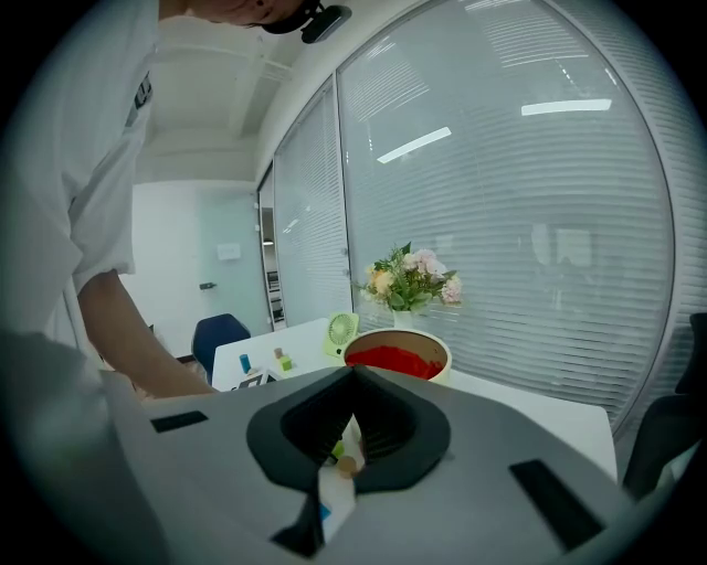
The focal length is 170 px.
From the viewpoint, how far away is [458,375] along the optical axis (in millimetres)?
400

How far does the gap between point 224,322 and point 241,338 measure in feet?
0.65

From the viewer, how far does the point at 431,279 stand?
0.34 metres

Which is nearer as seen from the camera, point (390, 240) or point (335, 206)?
point (390, 240)

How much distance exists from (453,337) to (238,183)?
2796mm

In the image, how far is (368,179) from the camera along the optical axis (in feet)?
2.00

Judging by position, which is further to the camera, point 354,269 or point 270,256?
point 270,256

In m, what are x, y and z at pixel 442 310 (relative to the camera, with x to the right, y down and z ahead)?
(0.269, 0.090, 0.474)

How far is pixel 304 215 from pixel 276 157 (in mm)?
996

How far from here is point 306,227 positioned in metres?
1.02

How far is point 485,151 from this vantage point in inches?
11.93

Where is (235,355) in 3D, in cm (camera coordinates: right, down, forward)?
(-47.7, 30.1, 55.8)

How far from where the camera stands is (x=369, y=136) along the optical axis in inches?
22.10

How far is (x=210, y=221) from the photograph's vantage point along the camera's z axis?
166.5cm

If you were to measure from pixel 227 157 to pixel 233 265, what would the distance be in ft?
5.27

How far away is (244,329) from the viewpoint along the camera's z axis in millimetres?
1100

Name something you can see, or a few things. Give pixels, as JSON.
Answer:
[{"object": "blinded windows", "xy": [531, 220]}]

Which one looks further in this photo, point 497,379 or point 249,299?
point 249,299
